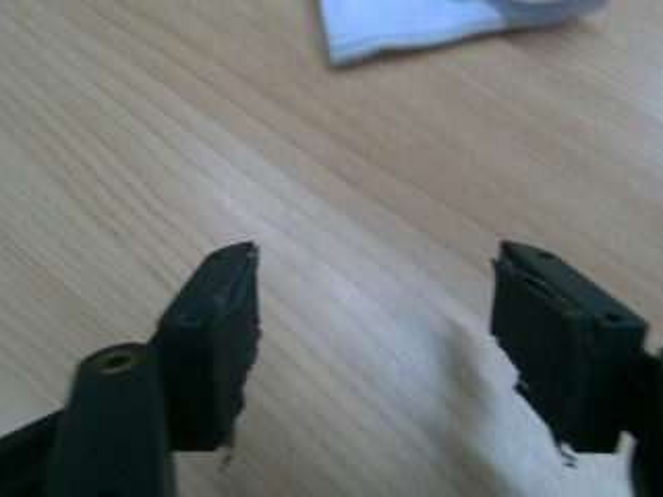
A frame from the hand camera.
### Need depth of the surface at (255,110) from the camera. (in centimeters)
17.1 cm.

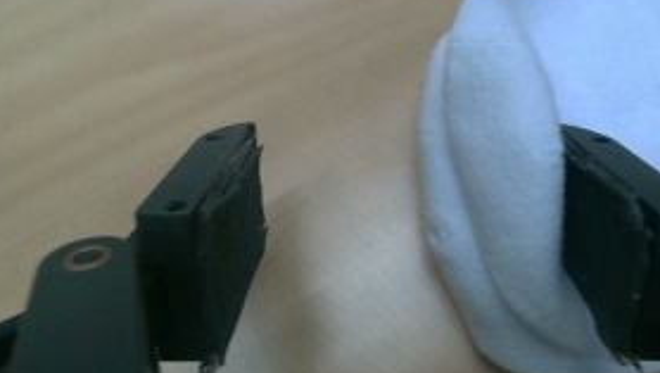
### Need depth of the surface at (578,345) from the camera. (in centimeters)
8.7 cm.

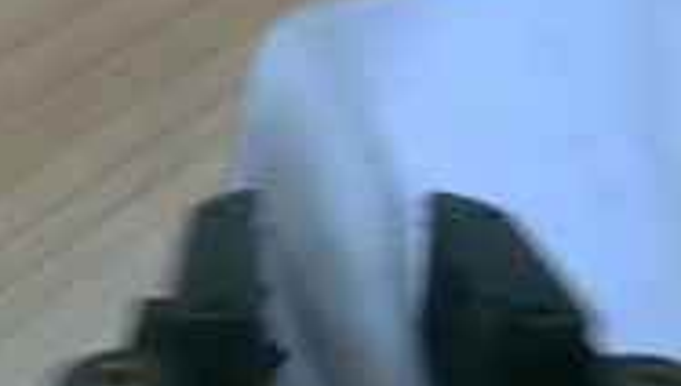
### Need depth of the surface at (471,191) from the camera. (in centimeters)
12.6 cm.

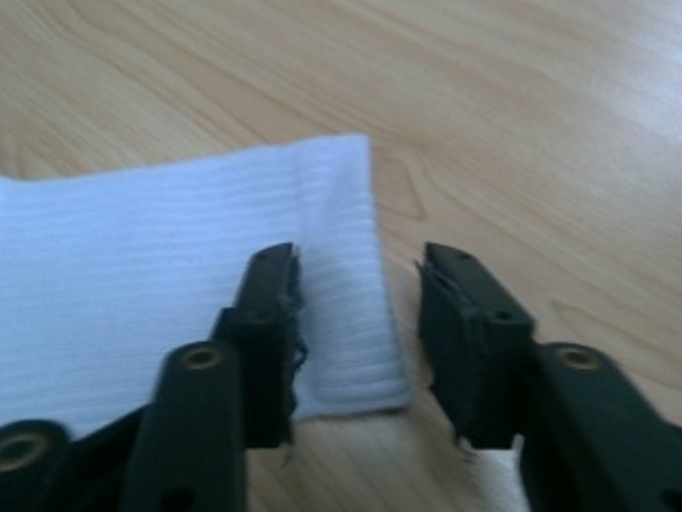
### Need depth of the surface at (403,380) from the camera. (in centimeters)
10.8 cm.

